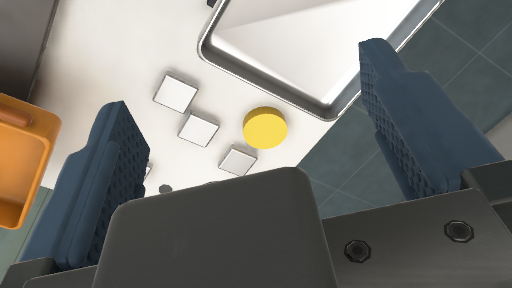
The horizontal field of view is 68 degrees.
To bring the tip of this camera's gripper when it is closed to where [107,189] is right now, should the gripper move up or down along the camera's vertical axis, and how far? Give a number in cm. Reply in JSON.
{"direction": "down", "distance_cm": 3.3}

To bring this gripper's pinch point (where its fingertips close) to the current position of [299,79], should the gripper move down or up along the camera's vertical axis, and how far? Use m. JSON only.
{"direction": "up", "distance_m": 0.030}

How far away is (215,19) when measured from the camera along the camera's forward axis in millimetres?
233

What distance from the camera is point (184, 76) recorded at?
37.0 cm

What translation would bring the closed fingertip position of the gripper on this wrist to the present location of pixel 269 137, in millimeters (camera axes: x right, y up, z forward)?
(19, -11, 251)

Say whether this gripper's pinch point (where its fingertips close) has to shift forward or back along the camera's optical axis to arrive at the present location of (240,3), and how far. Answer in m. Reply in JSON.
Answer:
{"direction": "forward", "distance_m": 0.087}

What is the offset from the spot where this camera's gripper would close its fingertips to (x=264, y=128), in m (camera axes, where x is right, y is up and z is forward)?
(0.013, -0.002, 0.243)

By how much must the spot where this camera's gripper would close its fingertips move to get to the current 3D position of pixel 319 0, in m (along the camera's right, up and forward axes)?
(0.046, 0.076, 0.090)

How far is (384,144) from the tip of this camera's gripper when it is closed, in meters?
0.058

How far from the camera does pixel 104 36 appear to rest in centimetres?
33.8

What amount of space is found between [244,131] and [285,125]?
0.144ft

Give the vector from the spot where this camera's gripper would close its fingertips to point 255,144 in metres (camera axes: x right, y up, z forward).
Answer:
(0.004, -0.019, 0.256)

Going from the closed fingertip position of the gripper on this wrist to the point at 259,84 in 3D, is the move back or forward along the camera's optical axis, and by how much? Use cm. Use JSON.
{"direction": "forward", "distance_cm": 11.0}

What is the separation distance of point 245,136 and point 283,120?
0.146 ft

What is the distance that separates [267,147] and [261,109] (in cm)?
4.6

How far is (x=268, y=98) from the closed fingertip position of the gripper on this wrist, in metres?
0.238

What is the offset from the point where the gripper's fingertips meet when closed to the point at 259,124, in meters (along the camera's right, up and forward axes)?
(0.008, 0.002, 0.239)

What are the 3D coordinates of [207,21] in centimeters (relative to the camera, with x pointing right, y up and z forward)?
(-3.1, 7.9, 24.2)

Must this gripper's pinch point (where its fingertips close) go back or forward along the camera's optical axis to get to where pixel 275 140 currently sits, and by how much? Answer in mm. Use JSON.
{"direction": "forward", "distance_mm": 254}

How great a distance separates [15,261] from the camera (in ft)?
2.566
